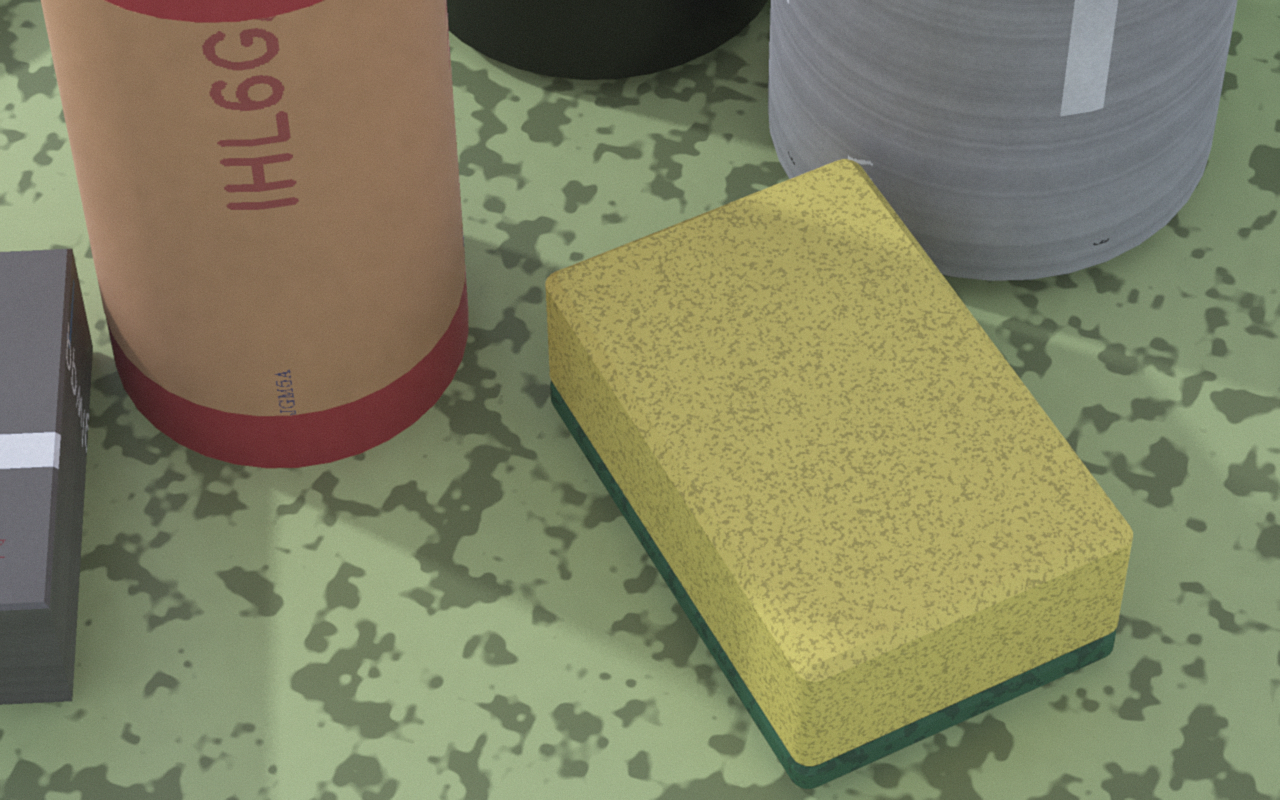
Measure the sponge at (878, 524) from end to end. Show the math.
Actual span: about 9.9 cm
Edges: (685, 220), (994, 706)
Apparent span = sqrt((994 - 685)^2 + (706 - 220)^2) = 576 px
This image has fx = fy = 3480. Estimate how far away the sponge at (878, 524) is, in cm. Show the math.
Depth = focal length * actual span / apparent span = 3480 * 9.9 / 576 = 59.8 cm
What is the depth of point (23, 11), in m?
0.678
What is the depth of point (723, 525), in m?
0.557
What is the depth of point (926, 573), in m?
0.551
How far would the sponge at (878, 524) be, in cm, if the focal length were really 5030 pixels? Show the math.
Depth = focal length * actual span / apparent span = 5030 * 9.9 / 576 = 86.5 cm
